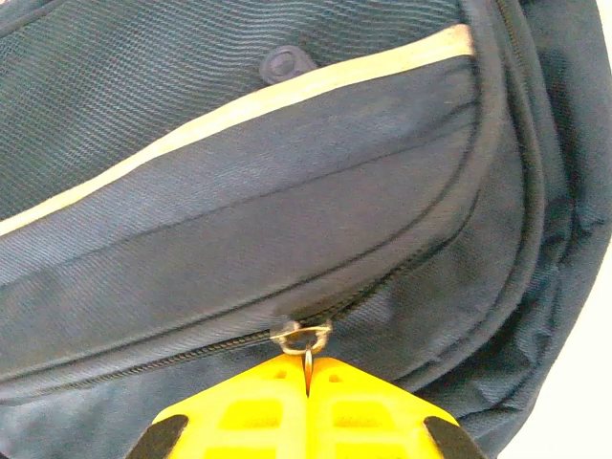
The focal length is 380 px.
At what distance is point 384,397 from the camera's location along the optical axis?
7.0cm

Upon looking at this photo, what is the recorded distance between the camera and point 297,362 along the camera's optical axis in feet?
0.280

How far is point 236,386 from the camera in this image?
2.92 inches

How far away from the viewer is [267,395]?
0.234 feet

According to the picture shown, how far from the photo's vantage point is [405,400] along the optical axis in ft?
0.227

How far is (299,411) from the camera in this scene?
65mm

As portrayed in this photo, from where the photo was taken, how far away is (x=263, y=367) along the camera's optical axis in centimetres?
8.3

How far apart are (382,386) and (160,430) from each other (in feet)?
0.135

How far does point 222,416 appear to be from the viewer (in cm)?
6.6

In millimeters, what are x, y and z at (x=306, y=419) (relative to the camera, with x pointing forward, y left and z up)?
(64, 0, -32)

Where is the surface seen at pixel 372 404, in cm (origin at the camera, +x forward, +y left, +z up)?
(7.0, -1.3, -3.2)

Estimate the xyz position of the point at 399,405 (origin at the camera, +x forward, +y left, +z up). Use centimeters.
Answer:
(6.7, -1.7, -3.1)

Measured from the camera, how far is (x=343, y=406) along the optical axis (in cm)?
7.0
